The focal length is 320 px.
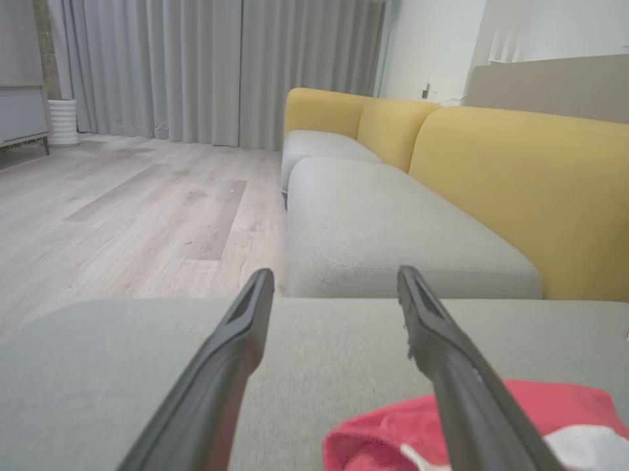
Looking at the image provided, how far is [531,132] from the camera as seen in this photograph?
890 mm

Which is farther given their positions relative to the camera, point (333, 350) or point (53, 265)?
point (53, 265)

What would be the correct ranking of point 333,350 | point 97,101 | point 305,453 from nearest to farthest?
point 305,453 → point 333,350 → point 97,101

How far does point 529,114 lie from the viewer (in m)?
0.988

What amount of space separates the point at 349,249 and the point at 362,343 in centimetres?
33.3

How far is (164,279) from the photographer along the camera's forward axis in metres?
1.124

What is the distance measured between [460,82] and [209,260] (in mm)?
1676

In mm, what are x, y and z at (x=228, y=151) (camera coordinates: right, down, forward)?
(-881, -863, 3378)

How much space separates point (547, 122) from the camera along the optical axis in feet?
2.856

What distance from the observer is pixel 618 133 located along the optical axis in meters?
0.660

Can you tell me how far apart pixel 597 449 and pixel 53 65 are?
146.64 inches

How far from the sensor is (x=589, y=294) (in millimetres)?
667

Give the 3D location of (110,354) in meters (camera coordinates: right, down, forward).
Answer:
(-0.213, 0.124, 0.334)

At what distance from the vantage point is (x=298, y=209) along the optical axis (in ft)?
3.453

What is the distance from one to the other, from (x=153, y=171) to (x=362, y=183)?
183.4cm

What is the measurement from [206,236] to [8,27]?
8.380 feet

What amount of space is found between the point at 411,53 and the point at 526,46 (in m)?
1.111

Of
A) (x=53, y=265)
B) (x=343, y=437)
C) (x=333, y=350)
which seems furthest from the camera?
(x=53, y=265)

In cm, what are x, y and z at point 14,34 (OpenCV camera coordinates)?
(-229.0, -154.3, 247.6)

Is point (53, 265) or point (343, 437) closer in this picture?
point (343, 437)

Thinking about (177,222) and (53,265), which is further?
(177,222)

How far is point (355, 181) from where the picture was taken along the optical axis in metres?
1.177

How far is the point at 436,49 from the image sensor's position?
214.1cm
